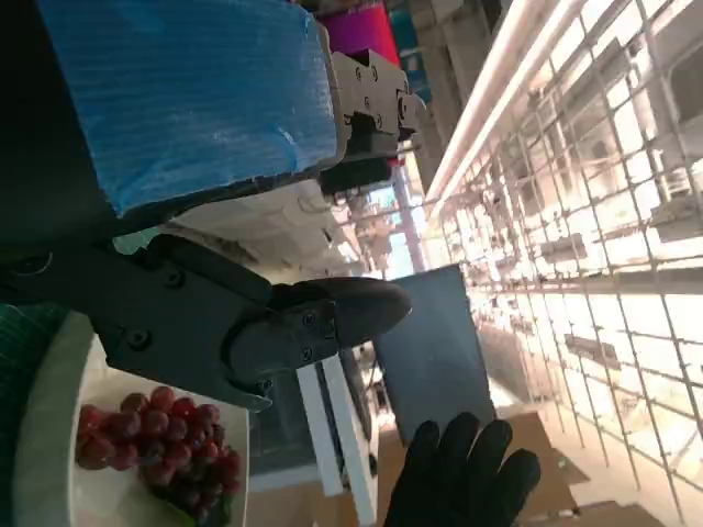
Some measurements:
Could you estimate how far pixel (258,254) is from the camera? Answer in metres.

Pixel (258,254) sits about 3.407 metres away.

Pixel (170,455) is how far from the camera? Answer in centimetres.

The camera is 29.3 centimetres from pixel (170,455).

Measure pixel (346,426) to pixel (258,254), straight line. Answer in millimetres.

They're about 2358 millimetres apart.

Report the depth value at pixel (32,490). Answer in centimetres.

About 19.7 centimetres from the camera.

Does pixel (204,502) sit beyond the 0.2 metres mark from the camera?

Yep

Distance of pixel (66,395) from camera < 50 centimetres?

Yep

